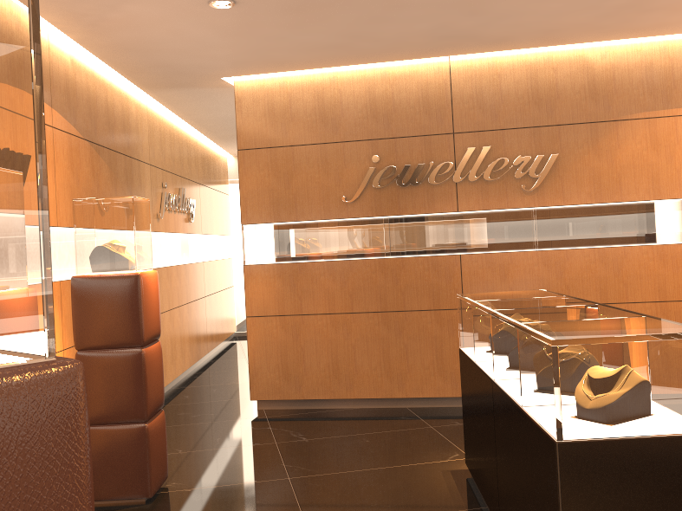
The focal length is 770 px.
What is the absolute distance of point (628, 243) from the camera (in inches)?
274

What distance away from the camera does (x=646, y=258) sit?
6922mm

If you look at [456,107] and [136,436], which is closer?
[136,436]

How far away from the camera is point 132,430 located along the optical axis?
198 inches

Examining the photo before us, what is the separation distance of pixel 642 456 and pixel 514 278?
440cm

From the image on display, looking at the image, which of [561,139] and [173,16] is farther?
[561,139]

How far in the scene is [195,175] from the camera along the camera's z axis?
1103 centimetres

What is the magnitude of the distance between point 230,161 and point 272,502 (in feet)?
32.3

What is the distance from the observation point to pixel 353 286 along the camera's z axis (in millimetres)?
7458

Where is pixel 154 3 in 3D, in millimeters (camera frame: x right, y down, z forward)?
(-1266, -1711, 5190)

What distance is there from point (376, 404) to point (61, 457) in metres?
6.73

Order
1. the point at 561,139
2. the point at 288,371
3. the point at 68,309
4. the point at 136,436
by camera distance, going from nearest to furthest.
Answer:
the point at 136,436
the point at 68,309
the point at 561,139
the point at 288,371

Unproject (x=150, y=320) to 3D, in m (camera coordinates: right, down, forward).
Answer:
(-1.26, 0.43, 5.13)

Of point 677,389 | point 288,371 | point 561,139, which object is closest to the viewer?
point 677,389

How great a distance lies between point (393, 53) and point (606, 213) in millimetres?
2428

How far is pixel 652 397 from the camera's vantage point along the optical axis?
9.26 ft

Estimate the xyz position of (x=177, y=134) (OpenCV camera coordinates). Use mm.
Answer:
(-2126, -1571, 9967)

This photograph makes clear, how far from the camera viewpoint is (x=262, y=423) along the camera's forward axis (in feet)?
23.4

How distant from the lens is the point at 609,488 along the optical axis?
2.82m

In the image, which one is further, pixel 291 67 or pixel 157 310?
pixel 291 67

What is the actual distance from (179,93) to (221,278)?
5.05 m

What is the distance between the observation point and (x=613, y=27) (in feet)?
20.9

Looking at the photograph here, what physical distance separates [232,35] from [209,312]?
20.4ft
